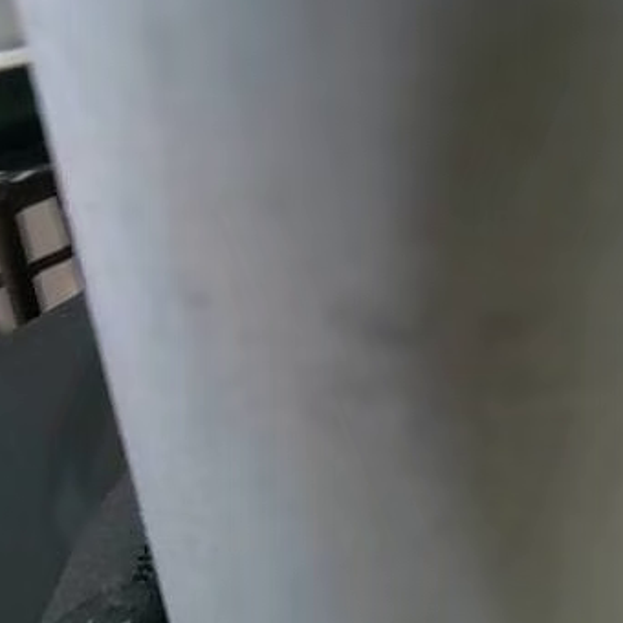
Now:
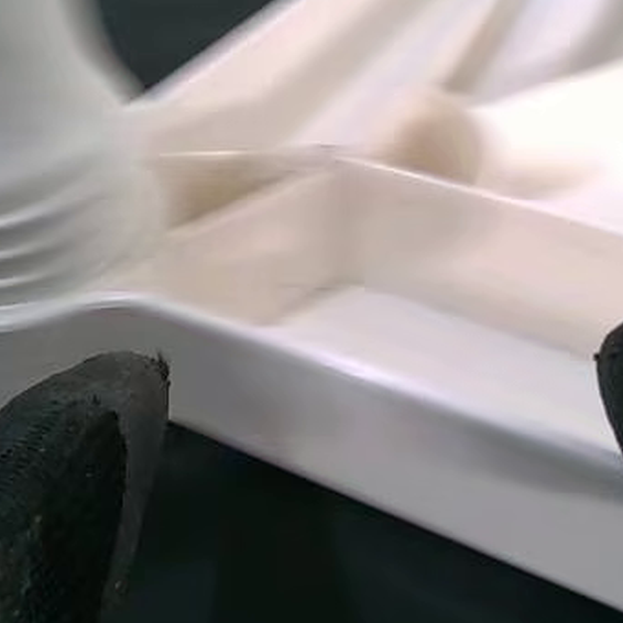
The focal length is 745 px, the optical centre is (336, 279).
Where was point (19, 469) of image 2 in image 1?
on the gripper
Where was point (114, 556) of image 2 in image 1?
on the gripper
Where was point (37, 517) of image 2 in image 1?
on the gripper
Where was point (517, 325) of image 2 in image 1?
out of view
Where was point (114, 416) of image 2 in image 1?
on the gripper
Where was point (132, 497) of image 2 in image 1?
on the gripper
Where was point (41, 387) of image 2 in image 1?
on the gripper
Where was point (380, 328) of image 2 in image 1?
out of view
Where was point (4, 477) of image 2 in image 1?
on the gripper
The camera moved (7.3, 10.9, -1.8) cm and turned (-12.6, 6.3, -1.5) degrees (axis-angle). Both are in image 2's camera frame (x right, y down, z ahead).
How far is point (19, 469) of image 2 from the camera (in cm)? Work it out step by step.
Match in image 1: it moves with the camera, so can't triangulate
Depth ≈ 6.7 cm
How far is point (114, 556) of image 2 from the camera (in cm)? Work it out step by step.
Match in image 1: it moves with the camera, so can't triangulate
Depth ≈ 7.6 cm
